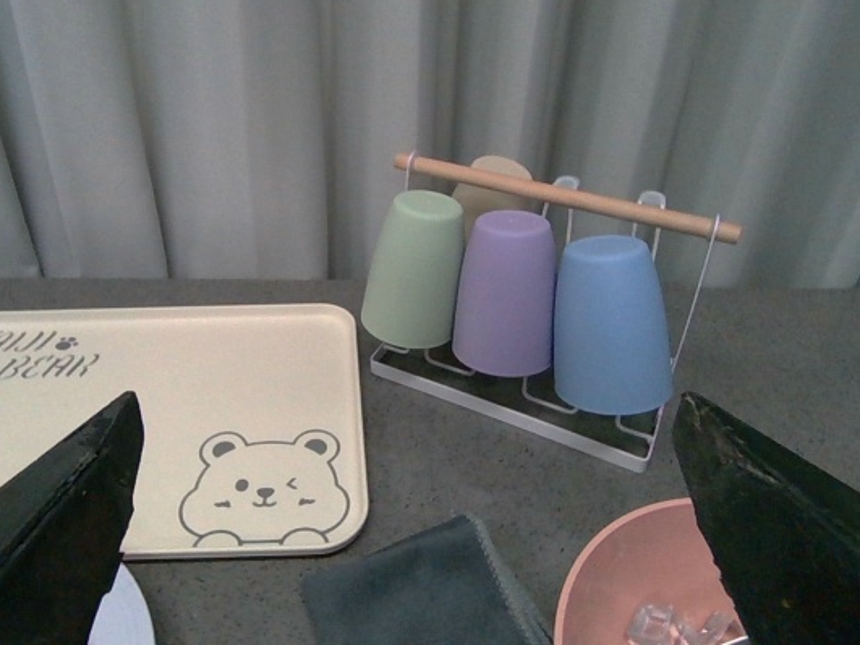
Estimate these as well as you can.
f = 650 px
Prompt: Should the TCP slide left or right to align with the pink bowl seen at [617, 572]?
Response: Right.

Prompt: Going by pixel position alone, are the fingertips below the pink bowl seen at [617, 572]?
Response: No.

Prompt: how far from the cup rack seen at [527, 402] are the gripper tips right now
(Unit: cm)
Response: Around 44.1 cm.

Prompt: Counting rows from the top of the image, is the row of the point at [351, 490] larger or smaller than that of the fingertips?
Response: Larger.

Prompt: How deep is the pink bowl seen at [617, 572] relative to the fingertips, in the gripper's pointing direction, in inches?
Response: Around 4.8 in.

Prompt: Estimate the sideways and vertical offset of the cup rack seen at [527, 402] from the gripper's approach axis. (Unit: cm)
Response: Right: 13.7 cm, down: 28.1 cm.

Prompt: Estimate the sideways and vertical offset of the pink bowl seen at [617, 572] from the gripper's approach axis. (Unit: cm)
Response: Right: 12.7 cm, down: 21.9 cm.

